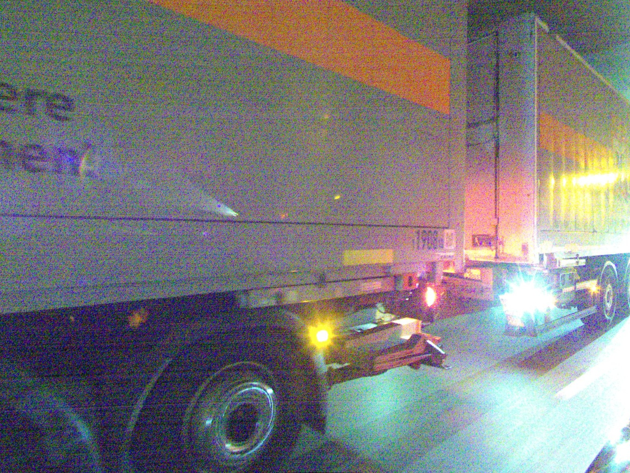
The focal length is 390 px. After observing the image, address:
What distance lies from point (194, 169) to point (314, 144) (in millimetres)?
754

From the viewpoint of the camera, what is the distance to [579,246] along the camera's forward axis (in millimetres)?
5358

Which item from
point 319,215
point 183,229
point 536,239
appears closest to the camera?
point 183,229

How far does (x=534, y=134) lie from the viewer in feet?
14.4

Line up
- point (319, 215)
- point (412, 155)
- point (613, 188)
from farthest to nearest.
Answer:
1. point (613, 188)
2. point (412, 155)
3. point (319, 215)

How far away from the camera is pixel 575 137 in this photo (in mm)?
5167

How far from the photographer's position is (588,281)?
18.5 ft

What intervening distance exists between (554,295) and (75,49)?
5651 millimetres

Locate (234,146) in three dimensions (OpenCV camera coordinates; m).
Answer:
(-0.41, -0.44, 1.97)

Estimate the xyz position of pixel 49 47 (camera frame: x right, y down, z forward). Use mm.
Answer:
(-987, -675, 1460)

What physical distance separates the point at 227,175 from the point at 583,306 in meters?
6.82

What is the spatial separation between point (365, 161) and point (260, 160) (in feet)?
2.66

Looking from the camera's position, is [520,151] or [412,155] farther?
[520,151]

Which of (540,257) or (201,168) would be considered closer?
(201,168)

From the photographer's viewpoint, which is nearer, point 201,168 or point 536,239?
point 201,168

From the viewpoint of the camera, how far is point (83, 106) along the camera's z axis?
4.79ft

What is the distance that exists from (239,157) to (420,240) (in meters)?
1.60

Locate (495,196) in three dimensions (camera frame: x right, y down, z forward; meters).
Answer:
(2.21, -0.47, 4.74)

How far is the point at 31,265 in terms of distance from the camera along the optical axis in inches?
55.5

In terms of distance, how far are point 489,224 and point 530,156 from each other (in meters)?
0.88

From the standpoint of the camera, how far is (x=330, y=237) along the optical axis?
237 cm

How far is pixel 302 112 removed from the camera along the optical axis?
2.24 meters

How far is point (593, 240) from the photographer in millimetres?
5688
